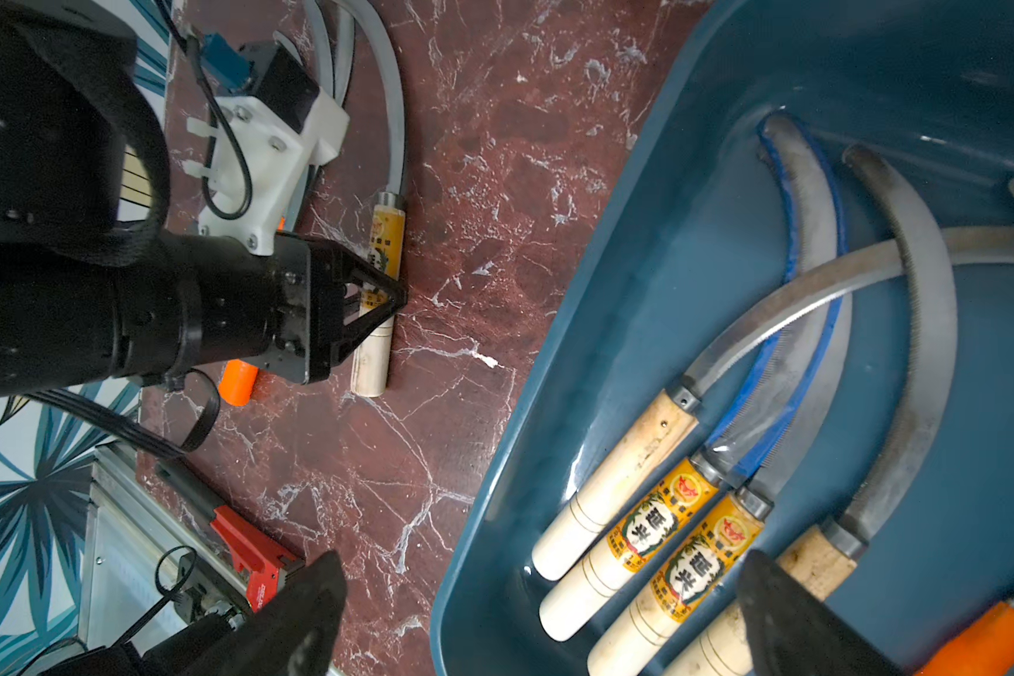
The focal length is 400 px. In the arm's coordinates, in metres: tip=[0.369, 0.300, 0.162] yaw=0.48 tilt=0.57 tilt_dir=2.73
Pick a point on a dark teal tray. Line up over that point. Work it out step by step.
Dark teal tray: pixel (967, 86)
Where the gripper would land: (627, 442)
Offset right in the picture: about 0.124 m
Offset up in the picture: about 0.138 m
Picture right, in the arm's axes = (cos(yaw), sin(yaw)) = (cos(0.48), sin(0.48)) = (0.887, 0.462)
Picture up, in the arm's axes = (-sin(yaw), cos(yaw)) = (-0.462, 0.887)
Move = offset right * picture right + offset up * picture up = 0.124 * (0.887, 0.462) + 0.138 * (-0.462, 0.887) = (0.046, 0.180) m
New position = tip + move = (0.369, 0.300) + (0.046, 0.180) = (0.415, 0.480) m
Length of the move = sqrt(0.046^2 + 0.180^2) = 0.186 m
Lined up before moving (within 0.02 m)? 0.186 >= 0.02, so no
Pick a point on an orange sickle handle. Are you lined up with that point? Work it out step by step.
Orange sickle handle: pixel (975, 659)
Where the gripper would land: (627, 442)
Offset right in the picture: about 0.149 m
Offset up in the picture: about -0.076 m
Picture right, in the arm's axes = (cos(yaw), sin(yaw)) = (cos(0.48), sin(0.48)) = (0.887, 0.462)
Picture up, in the arm's axes = (-sin(yaw), cos(yaw)) = (-0.462, 0.887)
Move = offset right * picture right + offset up * picture up = 0.149 * (0.887, 0.462) + (-0.076) * (-0.462, 0.887) = (0.167, 0.001) m
New position = tip + move = (0.369, 0.300) + (0.167, 0.001) = (0.536, 0.301) m
Length of the move = sqrt(0.167^2 + 0.001^2) = 0.167 m
Lined up (within 0.02 m)? 0.167 >= 0.02, so no
